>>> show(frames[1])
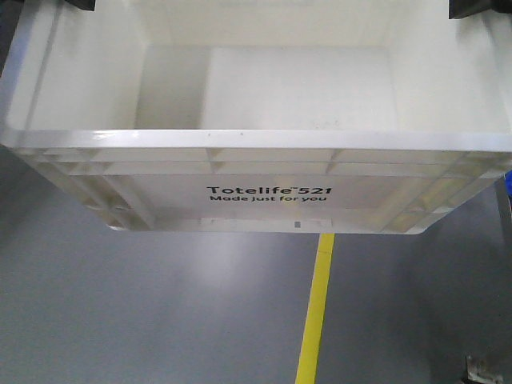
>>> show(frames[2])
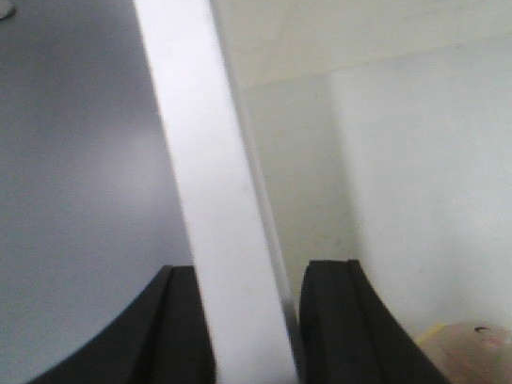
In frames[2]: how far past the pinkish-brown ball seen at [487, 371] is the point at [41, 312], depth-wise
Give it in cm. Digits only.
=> 92.3
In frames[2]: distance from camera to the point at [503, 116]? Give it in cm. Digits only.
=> 32.5
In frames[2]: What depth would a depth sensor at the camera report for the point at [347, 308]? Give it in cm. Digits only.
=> 9.2
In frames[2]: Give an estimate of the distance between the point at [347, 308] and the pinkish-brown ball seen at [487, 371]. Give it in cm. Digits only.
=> 20.0
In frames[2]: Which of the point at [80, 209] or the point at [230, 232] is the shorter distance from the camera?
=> point at [230, 232]
